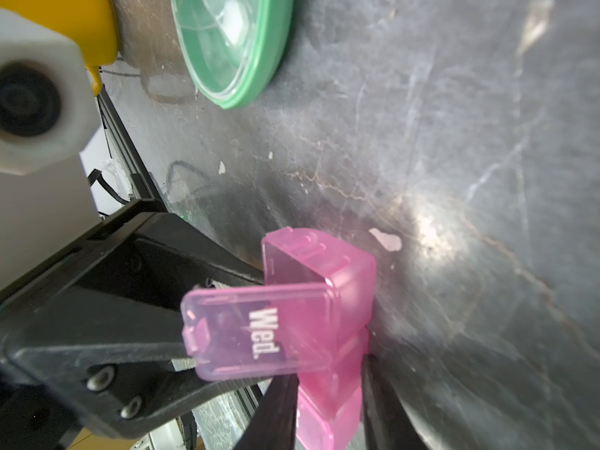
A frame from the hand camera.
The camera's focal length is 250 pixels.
If some code reports x(the lid @ (232, 33)) > x(the yellow mug @ (84, 19)) for this photo, which way across the image, left or right, does its x-axis run?
Answer: Right.
In a left-right flipped copy of this picture, which side would the yellow mug @ (84, 19) be on relative to the lid @ (232, 33), right or left?
Answer: Right.
